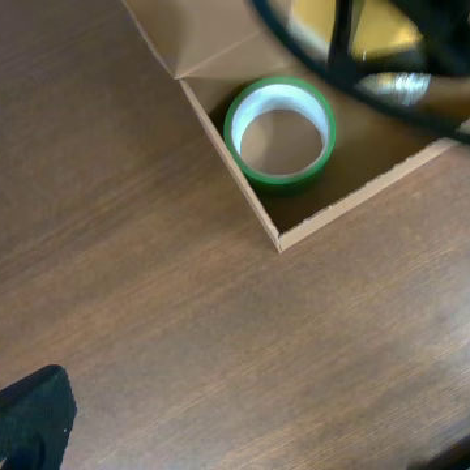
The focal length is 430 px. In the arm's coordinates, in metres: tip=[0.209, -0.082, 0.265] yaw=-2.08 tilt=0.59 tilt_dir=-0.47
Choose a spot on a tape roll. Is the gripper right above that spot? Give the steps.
Tape roll: pixel (278, 93)
Spot straight below the gripper: (292, 317)
Gap right in the image: about -0.012 m
Gap up in the image: about 0.189 m
Image right, in the arm's axes = (cos(yaw), sin(yaw)) = (cos(-2.08), sin(-2.08)) = (-0.487, -0.873)
Image up, in the arm's axes = (-sin(yaw), cos(yaw)) = (0.873, -0.487)
Move = gap right * image right + gap up * image up = -0.012 * (-0.487, -0.873) + 0.189 * (0.873, -0.487) = (0.171, -0.082) m
New position = tip + move = (0.209, -0.082) + (0.171, -0.082) = (0.380, -0.164) m
Length of the move = sqrt(0.171^2 + (-0.082)^2) = 0.190 m
Lined up (within 0.02 m)? 0.190 >= 0.02, so no
